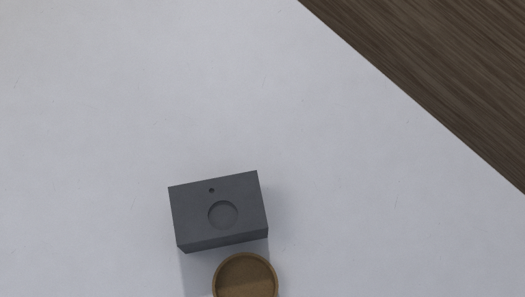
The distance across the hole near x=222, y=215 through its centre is 3.1 cm.
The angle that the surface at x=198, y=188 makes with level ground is 0°.
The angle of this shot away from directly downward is 17°.
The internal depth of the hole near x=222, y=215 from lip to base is 0.5 cm.
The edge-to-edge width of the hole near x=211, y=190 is 0.6 cm.
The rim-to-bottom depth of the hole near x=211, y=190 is 0.3 cm.
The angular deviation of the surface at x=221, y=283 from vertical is 89°.
